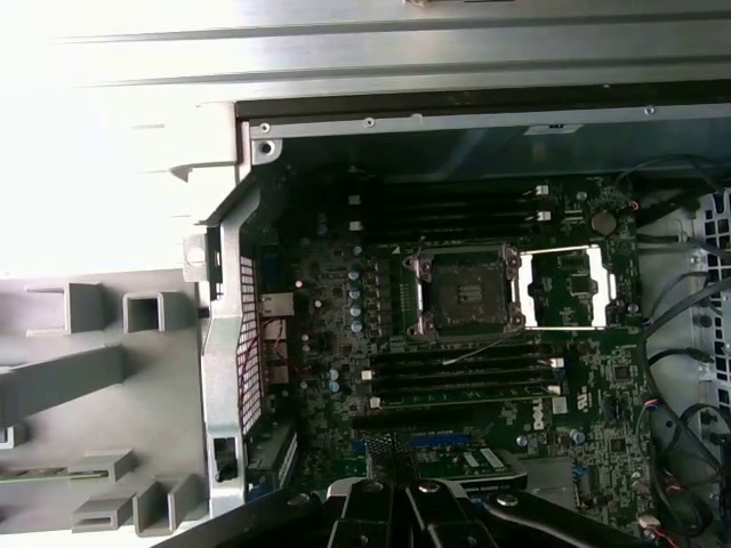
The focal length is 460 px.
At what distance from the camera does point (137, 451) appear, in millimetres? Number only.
370
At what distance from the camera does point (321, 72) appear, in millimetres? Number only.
387
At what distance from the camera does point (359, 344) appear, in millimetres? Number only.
361
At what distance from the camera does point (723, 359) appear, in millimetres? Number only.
366
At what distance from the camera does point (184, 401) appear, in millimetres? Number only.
373
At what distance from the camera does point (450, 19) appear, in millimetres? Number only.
391
